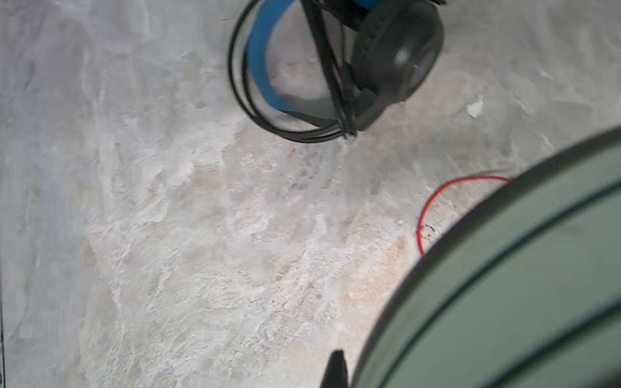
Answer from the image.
Tell me how far into the scene the point at <239, 111> sits, measured from the camera. (Unit: metres)
Answer: approx. 0.405 m
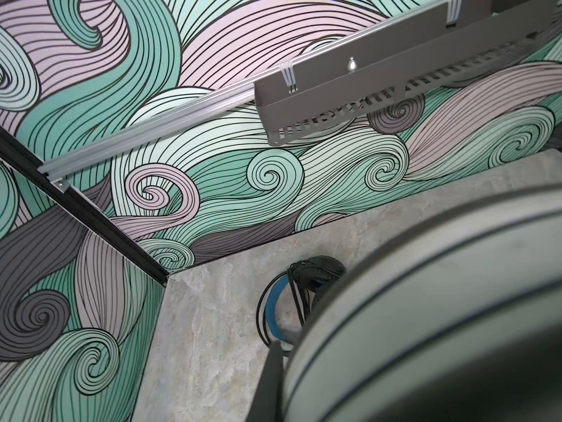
Tell me how far into the scene the point at <86, 387> sits, measured from the camera. (Unit: metres)
Answer: approx. 0.485 m
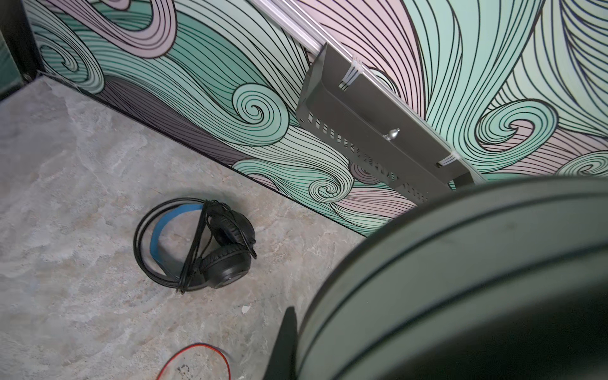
Tell me how far into the scene the point at <75, 343> sits, measured from the camera. (Unit: metres)
Answer: approx. 0.326 m
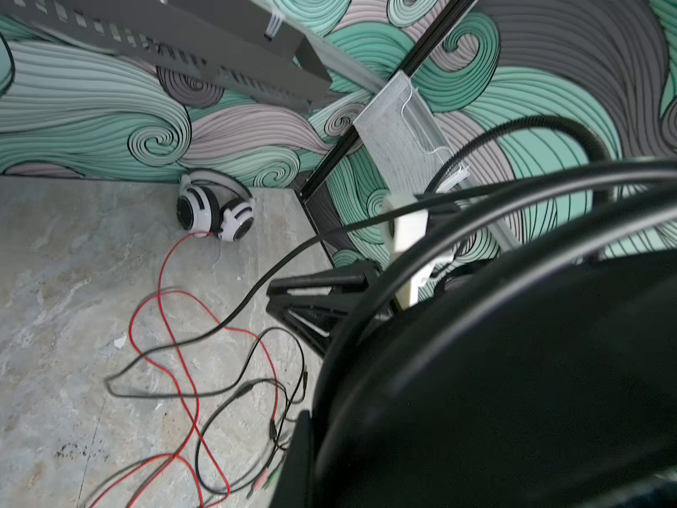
Tell me how far into the scene the point at <622, 99> sits, measured from the camera. (Unit: metres)
Answer: approx. 0.533 m
